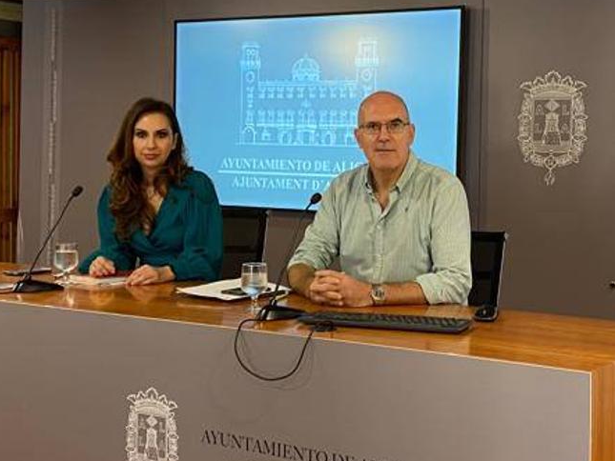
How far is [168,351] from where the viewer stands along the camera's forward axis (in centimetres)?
290

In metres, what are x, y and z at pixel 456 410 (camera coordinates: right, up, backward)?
(0.33, -0.40, -2.48)

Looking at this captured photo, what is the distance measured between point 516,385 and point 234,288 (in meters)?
1.22

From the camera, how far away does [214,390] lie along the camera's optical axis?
282 cm

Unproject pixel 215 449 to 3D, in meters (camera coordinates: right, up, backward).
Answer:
(-0.24, -0.56, -2.82)

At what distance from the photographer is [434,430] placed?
2.50 m

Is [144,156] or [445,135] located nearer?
[144,156]

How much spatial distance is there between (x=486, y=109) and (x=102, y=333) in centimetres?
303

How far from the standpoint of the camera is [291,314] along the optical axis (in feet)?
9.59

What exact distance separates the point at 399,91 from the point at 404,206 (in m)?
2.38

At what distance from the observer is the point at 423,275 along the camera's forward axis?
3.21 meters

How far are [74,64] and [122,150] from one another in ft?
9.90

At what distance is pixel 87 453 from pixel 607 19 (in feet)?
11.1

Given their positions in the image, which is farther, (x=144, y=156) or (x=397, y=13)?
(x=397, y=13)

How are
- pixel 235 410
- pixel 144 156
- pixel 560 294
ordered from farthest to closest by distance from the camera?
1. pixel 560 294
2. pixel 144 156
3. pixel 235 410

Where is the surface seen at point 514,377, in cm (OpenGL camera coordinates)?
(45, -32, -240)

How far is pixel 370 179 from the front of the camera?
3535 millimetres

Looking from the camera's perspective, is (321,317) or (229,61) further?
(229,61)

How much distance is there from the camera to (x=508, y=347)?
2.56 m

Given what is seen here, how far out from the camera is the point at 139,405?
2.96 metres

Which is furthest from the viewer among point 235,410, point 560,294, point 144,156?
point 560,294

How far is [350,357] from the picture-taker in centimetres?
262

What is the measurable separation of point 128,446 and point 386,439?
0.80 meters
